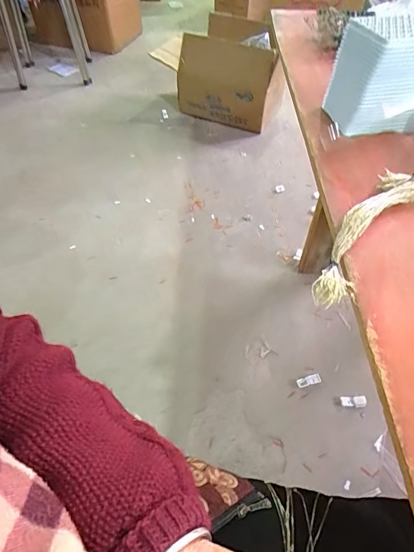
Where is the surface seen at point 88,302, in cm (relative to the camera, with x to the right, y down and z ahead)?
(-32.0, 7.1, 102.8)

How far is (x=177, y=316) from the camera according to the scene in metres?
0.997

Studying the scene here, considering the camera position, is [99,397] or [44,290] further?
[44,290]

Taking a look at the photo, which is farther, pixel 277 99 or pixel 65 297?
pixel 277 99

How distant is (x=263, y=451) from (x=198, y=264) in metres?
0.527

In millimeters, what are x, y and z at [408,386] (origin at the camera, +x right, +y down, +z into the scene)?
(167, 92, 312)

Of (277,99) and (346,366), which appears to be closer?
(346,366)

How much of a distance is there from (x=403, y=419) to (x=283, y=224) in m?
0.967

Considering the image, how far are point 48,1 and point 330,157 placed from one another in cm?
210.4

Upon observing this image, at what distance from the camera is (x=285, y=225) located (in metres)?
1.213

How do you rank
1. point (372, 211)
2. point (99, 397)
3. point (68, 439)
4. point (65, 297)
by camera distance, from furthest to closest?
1. point (65, 297)
2. point (372, 211)
3. point (99, 397)
4. point (68, 439)

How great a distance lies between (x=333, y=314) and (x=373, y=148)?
0.561 meters

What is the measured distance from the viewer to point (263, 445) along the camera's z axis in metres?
0.802

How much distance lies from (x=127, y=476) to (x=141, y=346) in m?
0.721

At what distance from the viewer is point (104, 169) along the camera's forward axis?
4.518 feet

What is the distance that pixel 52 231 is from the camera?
120.1 centimetres

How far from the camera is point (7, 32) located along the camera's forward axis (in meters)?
2.078

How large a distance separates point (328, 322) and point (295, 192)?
509mm

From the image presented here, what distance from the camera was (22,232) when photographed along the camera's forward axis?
1.218 metres

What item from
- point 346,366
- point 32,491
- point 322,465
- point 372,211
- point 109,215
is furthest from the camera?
point 109,215

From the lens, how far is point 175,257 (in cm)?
112.7

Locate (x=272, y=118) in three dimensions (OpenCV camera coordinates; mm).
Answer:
(274, -659, 1545)

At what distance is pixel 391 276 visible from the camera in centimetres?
38.7
